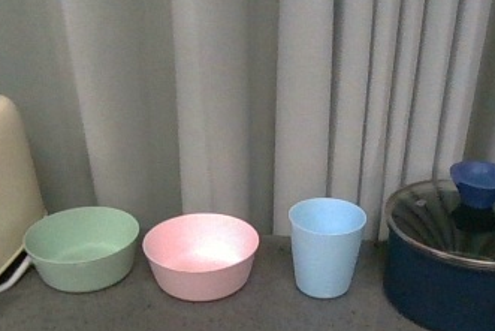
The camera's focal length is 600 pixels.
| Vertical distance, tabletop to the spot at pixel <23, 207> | 6 cm |
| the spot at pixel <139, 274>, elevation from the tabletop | 0 cm |
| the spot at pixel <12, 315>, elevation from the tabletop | 0 cm |
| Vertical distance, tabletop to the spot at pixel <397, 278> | 3 cm |
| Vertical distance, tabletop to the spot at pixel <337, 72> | 20 cm |
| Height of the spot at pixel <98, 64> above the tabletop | 19 cm |
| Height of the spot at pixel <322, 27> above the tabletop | 24 cm |
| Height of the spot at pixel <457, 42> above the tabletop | 23 cm |
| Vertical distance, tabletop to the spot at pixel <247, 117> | 14 cm |
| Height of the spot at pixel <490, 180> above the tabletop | 13 cm |
